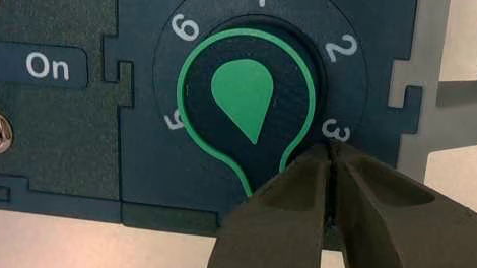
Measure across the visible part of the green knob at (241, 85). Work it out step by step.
True size ≈ 4.1 cm
Edge pixels: (200, 43), (299, 143)
Size in pixels = sqrt((299 - 200)^2 + (143 - 43)^2) = 141 px
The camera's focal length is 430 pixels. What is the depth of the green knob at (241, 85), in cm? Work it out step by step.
Depth = focal length * true size / size in pixels = 430 * 4.1 / 141 = 12.5 cm
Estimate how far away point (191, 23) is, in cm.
14.6
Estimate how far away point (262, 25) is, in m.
0.135
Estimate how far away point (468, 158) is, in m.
0.239
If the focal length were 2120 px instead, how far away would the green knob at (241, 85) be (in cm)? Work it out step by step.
Depth = focal length * true size / size in pixels = 2120 * 4.1 / 141 = 61.6 cm
